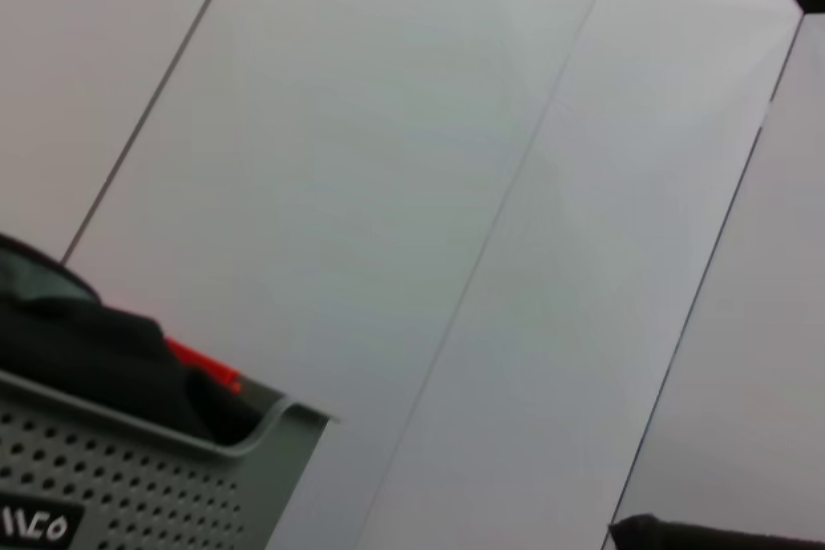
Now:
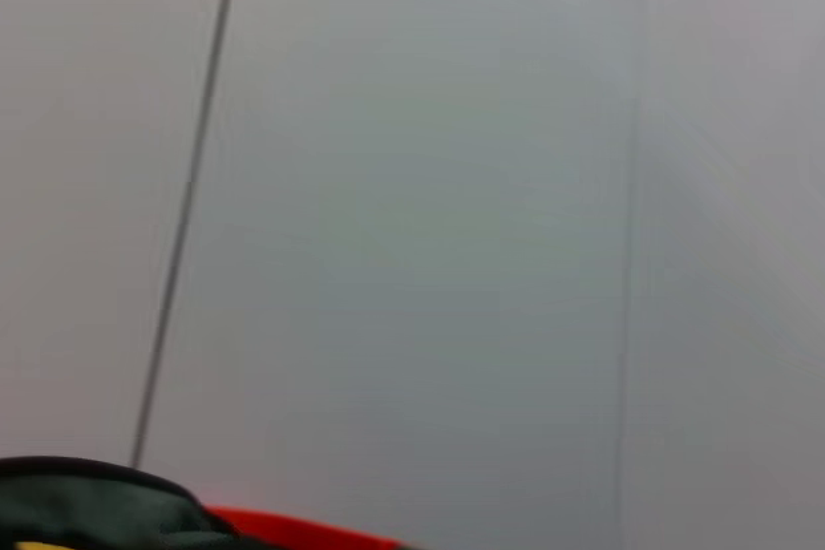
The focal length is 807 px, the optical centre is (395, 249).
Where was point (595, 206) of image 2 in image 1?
[469, 184]
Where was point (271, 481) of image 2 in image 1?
[157, 306]
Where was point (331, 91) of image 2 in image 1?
[294, 29]
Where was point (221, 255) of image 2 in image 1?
[170, 129]
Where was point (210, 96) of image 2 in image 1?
[199, 4]
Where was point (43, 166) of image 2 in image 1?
[58, 19]
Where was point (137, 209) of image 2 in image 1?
[118, 73]
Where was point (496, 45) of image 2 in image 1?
[434, 34]
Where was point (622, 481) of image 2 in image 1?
[416, 391]
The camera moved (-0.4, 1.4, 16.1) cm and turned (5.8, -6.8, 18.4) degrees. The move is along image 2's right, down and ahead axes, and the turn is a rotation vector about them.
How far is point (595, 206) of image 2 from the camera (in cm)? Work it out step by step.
Match in image 1: (469, 184)
Lens distortion: small
Corrected for the turn = (469, 184) rotated by (-5.8, 6.8, -18.4) degrees = (553, 228)
Parallax in x = 553 - 595 = -42 px
Pixels from centre = 553 - 395 = 158 px
Depth = (focal length · move right - pixels from centre · move ahead) / parallax = (807 · (-0.4) - 158 · 16.1) / (-42) = (-322.8 - 2543.8) / (-42) = -2866.6 / (-42) = 68.3 cm
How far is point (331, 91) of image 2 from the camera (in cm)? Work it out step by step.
Match in image 1: (294, 29)
Lens distortion: small
Corrected for the turn = (294, 29) rotated by (-5.8, 6.8, -18.4) degrees = (341, 142)
Parallax in y = 142 - 91 = 51 px
Pixels from centre = 142 - 249 = -107 px
Depth = (focal length · move down - pixels from centre · move ahead) / parallax = (807 · 1.4 - (-107) · 16.1) / 51 = (1129.8 - (-1722.7)) / 51 = 2852.5 / 51 = 55.9 cm
